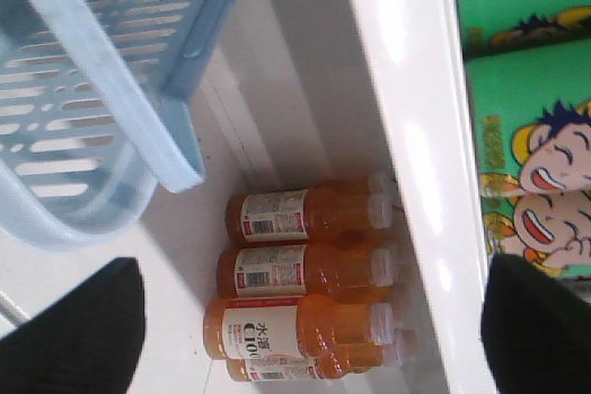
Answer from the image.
[request] Tell me which way, left or right, the TCP should go for the basket at (102, 1). Tell me briefly.
[reply] Should be left.
[request] wrist cam: the basket at (102, 1) above or below the jaws' center line, how far
Tell me briefly.
[reply] 2.9 cm up.
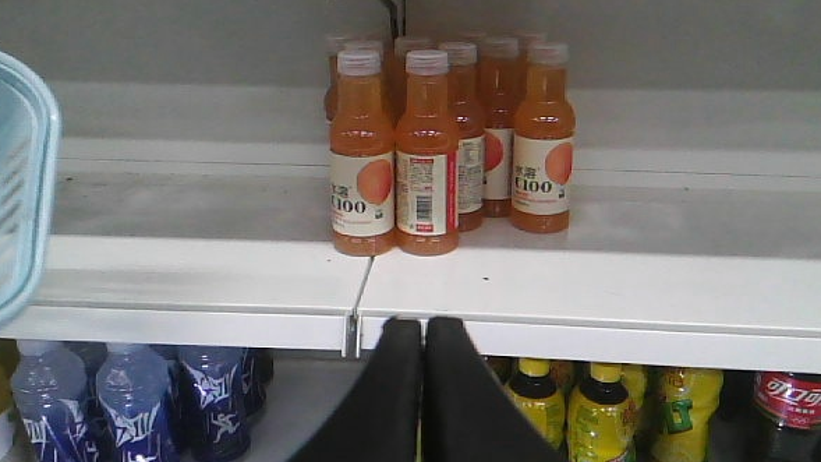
[request] Tell me which way, left or right, the TCP should go for the basket at (29, 127). Tell me briefly.
[reply] Should be left.
